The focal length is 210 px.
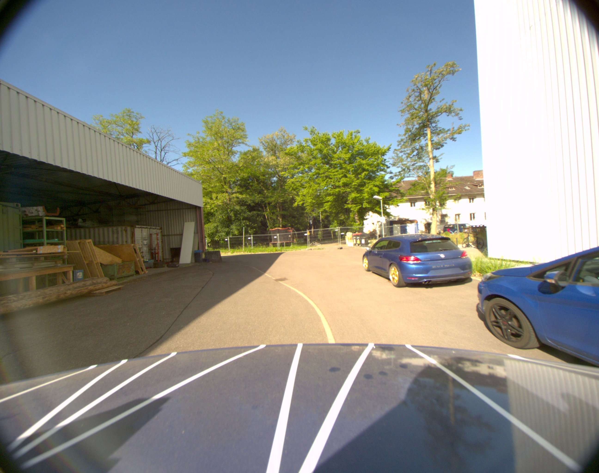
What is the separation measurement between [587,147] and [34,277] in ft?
49.3

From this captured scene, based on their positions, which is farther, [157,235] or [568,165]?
[157,235]

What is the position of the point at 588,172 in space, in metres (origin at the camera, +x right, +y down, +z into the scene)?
(7.05, -1.63, 5.15)

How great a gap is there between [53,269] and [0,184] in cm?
901

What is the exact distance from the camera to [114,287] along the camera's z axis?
6.79 metres

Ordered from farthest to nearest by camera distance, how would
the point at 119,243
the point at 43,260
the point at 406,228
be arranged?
the point at 406,228
the point at 119,243
the point at 43,260

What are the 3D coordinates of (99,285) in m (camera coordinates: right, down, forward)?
(-6.19, 1.44, 6.47)

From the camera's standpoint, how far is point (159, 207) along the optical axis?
1508 centimetres

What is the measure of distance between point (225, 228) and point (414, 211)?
34.3m

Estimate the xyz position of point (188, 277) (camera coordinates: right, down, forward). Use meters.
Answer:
(-5.07, 1.75, 9.49)

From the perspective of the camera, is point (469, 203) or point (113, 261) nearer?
point (113, 261)

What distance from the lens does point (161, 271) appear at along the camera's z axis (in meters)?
11.6

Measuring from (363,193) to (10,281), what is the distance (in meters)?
23.1

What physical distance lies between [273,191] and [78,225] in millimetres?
23816

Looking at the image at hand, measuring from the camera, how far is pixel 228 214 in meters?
25.4

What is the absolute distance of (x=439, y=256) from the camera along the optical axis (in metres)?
4.85

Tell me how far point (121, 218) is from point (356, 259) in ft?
52.1

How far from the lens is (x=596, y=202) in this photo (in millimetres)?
5061

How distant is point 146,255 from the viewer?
43.8 ft

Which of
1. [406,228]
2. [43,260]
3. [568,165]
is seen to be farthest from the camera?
[406,228]

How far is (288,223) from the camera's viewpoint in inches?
1420

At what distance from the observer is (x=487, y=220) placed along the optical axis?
7.99 m

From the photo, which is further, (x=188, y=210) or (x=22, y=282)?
(x=188, y=210)
